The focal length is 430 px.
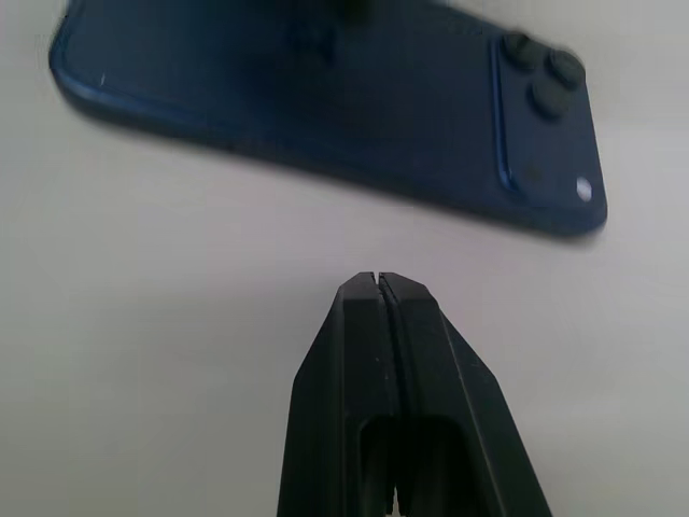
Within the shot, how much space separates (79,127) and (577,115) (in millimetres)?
166

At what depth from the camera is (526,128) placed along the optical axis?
14.7cm

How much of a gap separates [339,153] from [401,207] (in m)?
0.027

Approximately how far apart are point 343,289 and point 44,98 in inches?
3.78

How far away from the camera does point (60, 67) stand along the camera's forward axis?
0.103 m

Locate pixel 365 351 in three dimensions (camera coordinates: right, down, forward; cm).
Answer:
(0.4, 1.4, 6.4)

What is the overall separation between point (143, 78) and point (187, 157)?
22 millimetres

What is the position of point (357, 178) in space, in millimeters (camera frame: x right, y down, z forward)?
(5, -23, 124)

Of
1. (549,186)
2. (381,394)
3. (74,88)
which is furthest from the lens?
(549,186)

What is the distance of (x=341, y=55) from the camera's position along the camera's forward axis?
0.128 meters

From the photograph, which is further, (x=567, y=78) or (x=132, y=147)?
(x=567, y=78)

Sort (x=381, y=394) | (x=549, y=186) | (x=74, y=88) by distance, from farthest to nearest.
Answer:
(x=549, y=186) > (x=74, y=88) > (x=381, y=394)

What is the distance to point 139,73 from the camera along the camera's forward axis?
108mm

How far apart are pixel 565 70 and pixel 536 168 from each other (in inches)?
1.83

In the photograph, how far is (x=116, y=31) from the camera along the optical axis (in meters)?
0.109

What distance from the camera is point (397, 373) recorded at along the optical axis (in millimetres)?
63

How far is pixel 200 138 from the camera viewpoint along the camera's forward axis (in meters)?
0.113

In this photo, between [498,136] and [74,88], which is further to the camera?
[498,136]

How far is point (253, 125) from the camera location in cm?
11.3

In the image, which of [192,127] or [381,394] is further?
[192,127]

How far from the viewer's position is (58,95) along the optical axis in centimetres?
11.0

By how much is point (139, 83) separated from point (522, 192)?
11.7 centimetres

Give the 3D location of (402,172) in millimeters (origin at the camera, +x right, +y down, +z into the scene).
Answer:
(18, -25, 124)
